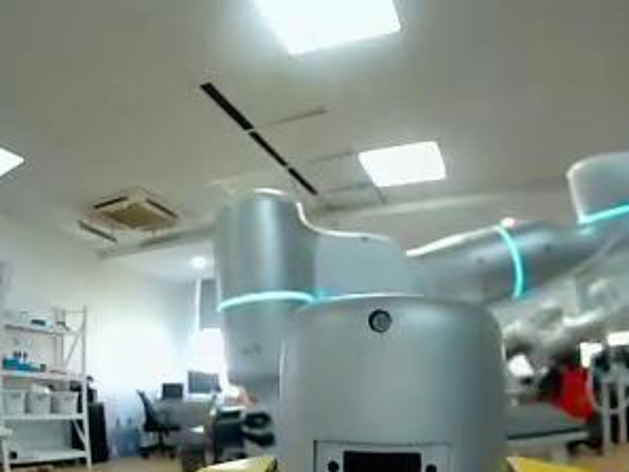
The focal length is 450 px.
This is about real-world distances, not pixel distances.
Input: how far away is the spot at (x=104, y=142) from the spot at (x=153, y=87)
Reply in plain English.
Output: My estimate is 81 centimeters.
Input: Find the distance between the spot at (x=153, y=87) and the camera. Reply in plain English.
Output: It's roughly 254 centimeters from the lens.
Input: From the camera, how far is the spot at (x=104, y=142)? Reply in plain English.
Output: 307 centimeters, roughly.
Input: Distance, the spot at (x=30, y=187) to the spot at (x=416, y=206)? Reply in plain English.
Output: About 369 centimeters, straight-line.
